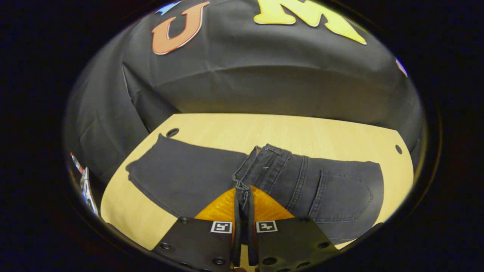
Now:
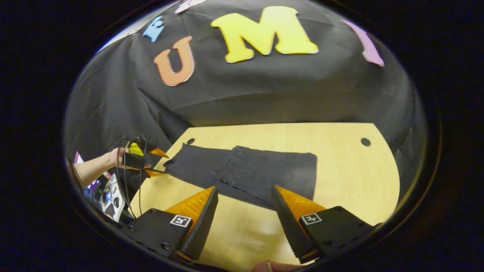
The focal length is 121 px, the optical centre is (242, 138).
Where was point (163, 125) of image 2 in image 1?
[141, 110]
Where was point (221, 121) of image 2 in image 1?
[223, 106]
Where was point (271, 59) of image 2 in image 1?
[318, 32]
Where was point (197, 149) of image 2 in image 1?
[181, 146]
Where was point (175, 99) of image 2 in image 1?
[161, 71]
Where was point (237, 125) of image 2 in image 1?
[247, 115]
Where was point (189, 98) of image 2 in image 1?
[181, 68]
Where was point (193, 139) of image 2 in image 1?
[177, 129]
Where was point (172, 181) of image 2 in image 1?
[137, 202]
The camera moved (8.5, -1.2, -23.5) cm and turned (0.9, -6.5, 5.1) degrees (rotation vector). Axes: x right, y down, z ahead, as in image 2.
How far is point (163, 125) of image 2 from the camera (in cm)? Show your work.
Match in image 1: (141, 110)
Lens distortion: too large to triangulate
Depth ≈ 87.2 cm
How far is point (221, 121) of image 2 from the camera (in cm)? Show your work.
Match in image 1: (223, 106)
Lens distortion: too large to triangulate
Depth ≈ 66.4 cm
